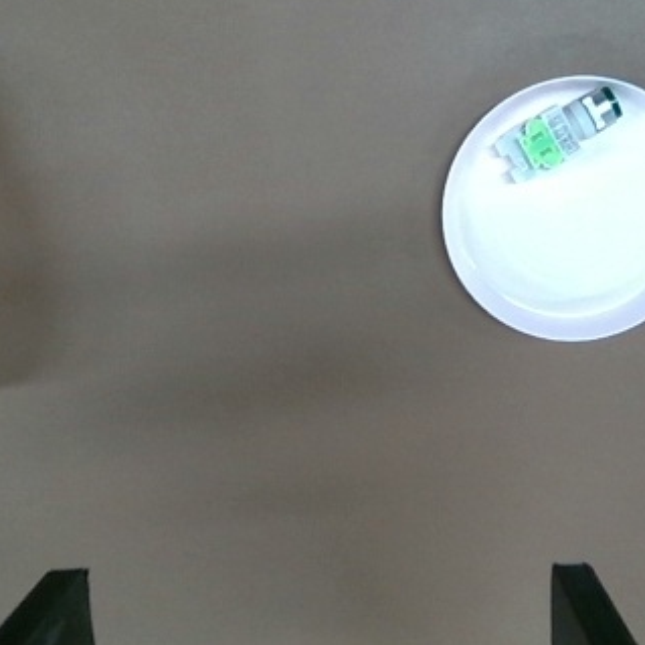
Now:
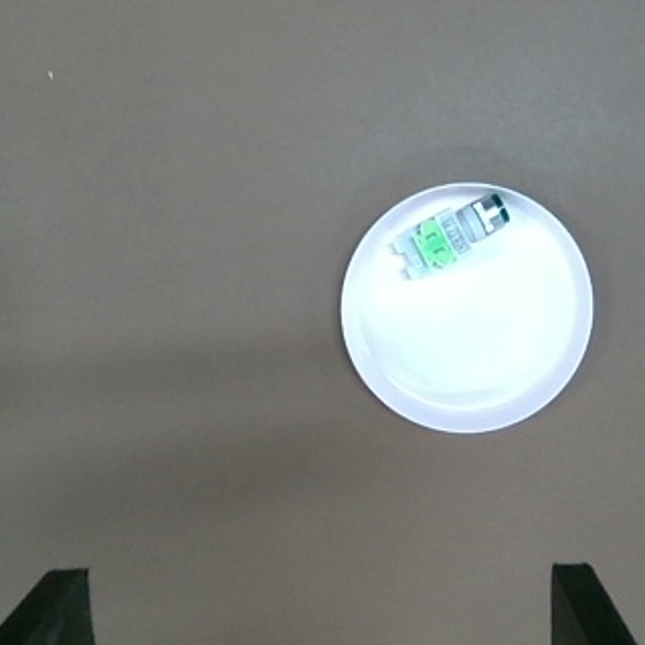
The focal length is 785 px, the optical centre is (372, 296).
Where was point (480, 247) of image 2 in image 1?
[589, 146]
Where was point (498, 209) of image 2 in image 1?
[610, 103]
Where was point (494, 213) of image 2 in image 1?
[605, 108]
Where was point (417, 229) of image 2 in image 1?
[522, 129]
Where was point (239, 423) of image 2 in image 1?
[341, 336]
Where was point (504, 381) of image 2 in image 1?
[614, 286]
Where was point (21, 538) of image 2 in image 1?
[134, 452]
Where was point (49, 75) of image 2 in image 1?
out of view
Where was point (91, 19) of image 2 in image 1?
out of view
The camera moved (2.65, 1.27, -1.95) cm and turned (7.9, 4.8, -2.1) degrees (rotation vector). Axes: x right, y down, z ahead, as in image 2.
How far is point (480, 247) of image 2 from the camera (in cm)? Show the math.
Same point in image 1: (589, 146)
Lens distortion: small
Without the rotation = (589, 146) rotated by (-7.9, -4.8, 2.1) degrees = (520, 264)
Shift in x = 520 - 480 = 40 px
Pixels from centre = 520 - 372 = 148 px
Depth = (focal length × move right - pixels from centre × move ahead) / shift = (785 × 2.65 - 148 × (-1.95)) / 40 = (2080.25 - (-288.6)) / 40 = 2368.85 / 40 = 59.2 cm
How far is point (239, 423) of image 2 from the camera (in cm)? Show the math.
Same point in image 1: (341, 336)
Lens distortion: small
Without the rotation = (341, 336) rotated by (-7.9, -4.8, 2.1) degrees = (270, 444)
Shift in x = 270 - 239 = 31 px
Pixels from centre = 270 - 372 = -102 px
Depth = (focal length × move right - pixels from centre × move ahead) / shift = (785 × 2.65 - (-102) × (-1.95)) / 31 = (2080.25 - 198.9) / 31 = 1881.35 / 31 = 60.7 cm
